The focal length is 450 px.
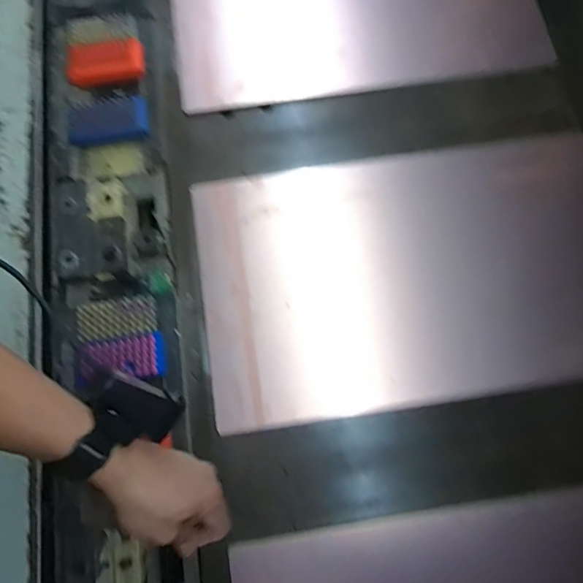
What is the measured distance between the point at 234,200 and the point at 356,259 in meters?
0.20

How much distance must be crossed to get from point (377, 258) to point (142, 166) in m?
0.39

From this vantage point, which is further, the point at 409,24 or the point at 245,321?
the point at 409,24

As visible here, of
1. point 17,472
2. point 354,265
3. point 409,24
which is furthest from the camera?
point 409,24

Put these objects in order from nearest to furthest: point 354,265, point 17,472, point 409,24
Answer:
point 17,472, point 354,265, point 409,24

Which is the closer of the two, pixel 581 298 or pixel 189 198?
pixel 581 298

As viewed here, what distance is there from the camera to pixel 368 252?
2.075ft

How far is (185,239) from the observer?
64.6 centimetres

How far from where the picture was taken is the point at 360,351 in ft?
1.96

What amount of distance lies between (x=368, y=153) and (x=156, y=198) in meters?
0.33

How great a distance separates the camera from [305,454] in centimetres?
56.8

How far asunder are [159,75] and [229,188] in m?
0.23

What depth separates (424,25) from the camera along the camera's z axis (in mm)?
758

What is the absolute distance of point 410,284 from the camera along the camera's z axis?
0.62 m

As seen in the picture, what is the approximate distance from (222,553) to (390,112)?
2.112ft

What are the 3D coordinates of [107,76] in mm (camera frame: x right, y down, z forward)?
(-287, -336, 702)

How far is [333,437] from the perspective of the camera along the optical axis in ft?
1.88

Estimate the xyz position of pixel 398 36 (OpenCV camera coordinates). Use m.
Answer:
(0.181, -0.430, 0.760)

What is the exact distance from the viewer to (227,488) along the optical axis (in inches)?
21.32

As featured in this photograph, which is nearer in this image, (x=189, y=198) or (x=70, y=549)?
(x=70, y=549)

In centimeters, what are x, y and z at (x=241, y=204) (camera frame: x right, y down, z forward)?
(-7.2, -12.4, 64.5)

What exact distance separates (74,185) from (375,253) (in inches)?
17.69

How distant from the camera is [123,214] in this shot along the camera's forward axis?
663 millimetres
